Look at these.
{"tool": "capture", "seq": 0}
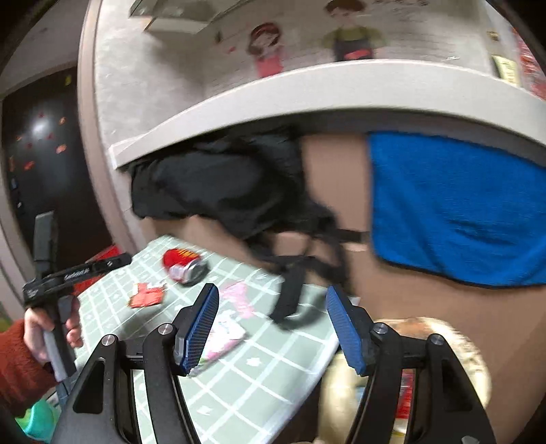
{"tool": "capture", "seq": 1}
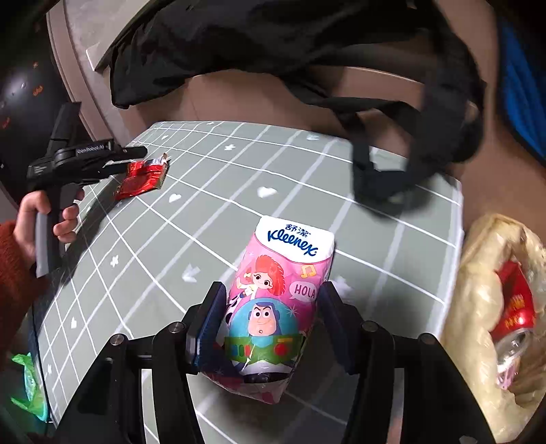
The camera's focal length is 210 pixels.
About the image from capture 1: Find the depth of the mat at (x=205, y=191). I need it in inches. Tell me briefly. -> The depth at the mat at (x=205, y=191) is 8 in.
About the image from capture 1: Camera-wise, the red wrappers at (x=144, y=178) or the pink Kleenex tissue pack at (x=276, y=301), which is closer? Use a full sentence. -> Out of the red wrappers at (x=144, y=178) and the pink Kleenex tissue pack at (x=276, y=301), closest to the camera is the pink Kleenex tissue pack.
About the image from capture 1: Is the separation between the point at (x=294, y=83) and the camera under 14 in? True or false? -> True
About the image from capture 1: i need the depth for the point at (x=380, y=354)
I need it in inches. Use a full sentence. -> The camera sees the point at (x=380, y=354) at a depth of 2 in.
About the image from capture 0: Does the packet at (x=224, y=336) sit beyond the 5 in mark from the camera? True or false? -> True
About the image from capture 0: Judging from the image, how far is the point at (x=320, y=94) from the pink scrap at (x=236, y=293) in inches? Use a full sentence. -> A straight line from the point at (x=320, y=94) to the pink scrap at (x=236, y=293) would be 13 in long.
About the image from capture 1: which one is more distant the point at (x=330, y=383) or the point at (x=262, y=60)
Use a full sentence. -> Of the point at (x=330, y=383) and the point at (x=262, y=60), the more distant from the viewpoint is the point at (x=262, y=60).
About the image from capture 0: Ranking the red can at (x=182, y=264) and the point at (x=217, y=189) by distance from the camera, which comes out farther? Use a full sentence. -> Out of the red can at (x=182, y=264) and the point at (x=217, y=189), the one further from the camera is the red can at (x=182, y=264).
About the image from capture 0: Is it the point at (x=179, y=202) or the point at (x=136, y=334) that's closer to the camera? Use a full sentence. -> Between the point at (x=136, y=334) and the point at (x=179, y=202), the nearer to the camera turns out to be the point at (x=136, y=334).
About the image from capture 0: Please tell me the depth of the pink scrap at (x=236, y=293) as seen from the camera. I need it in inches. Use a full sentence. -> The camera is separated from the pink scrap at (x=236, y=293) by 15 in.
